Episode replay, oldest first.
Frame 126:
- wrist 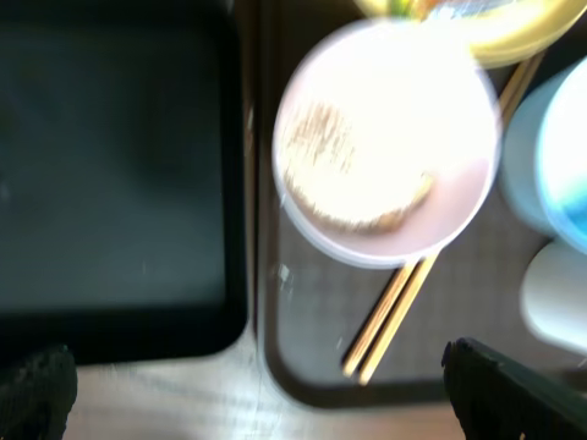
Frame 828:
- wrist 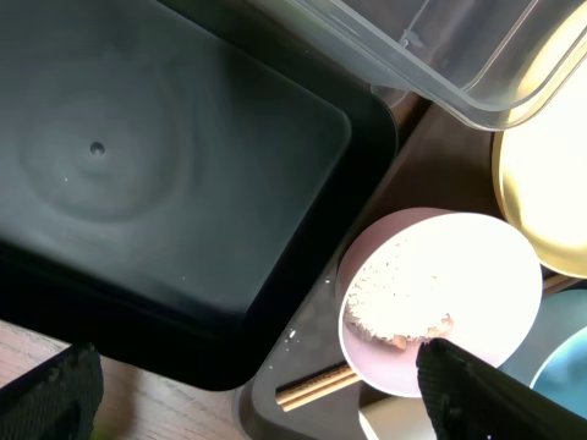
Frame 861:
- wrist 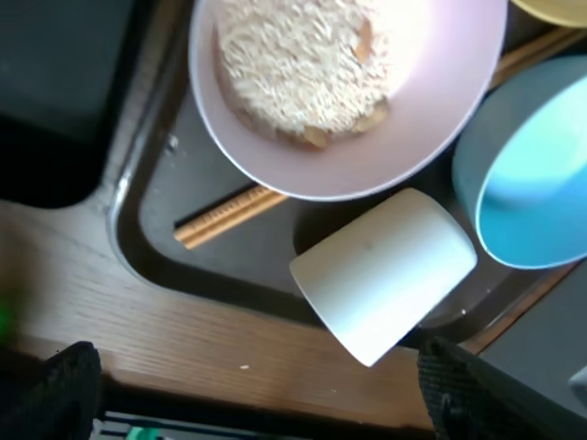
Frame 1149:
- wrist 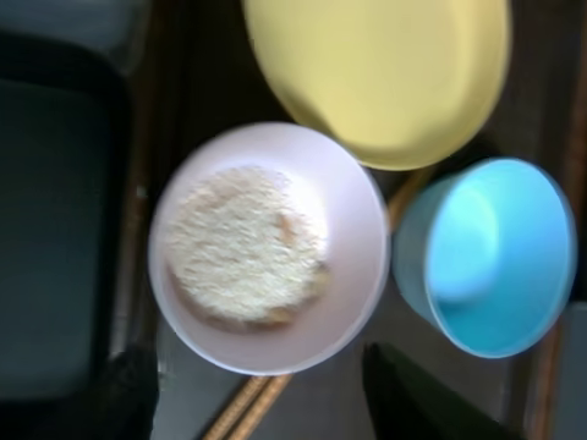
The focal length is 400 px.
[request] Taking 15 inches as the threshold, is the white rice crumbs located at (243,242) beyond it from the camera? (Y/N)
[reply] N
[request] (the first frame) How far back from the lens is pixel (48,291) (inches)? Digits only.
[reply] 8.6
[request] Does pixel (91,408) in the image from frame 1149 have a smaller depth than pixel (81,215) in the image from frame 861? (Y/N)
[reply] Y
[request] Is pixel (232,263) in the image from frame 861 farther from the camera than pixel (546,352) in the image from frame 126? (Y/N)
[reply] N
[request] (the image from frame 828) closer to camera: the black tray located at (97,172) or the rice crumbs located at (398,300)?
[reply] black tray
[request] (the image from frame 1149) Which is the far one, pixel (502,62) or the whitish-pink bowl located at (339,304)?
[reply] pixel (502,62)
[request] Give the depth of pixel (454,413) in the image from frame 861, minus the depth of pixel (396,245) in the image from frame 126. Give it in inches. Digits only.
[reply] -5.5
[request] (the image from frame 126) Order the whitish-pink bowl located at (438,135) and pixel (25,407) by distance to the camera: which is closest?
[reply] pixel (25,407)
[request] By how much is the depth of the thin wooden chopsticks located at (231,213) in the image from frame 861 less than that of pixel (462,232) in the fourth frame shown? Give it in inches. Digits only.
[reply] 2.6
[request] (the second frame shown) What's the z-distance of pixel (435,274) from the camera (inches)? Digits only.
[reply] 10.5
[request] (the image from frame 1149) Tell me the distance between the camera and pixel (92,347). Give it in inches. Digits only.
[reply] 7.8
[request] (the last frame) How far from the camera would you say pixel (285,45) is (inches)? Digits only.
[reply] 9.2
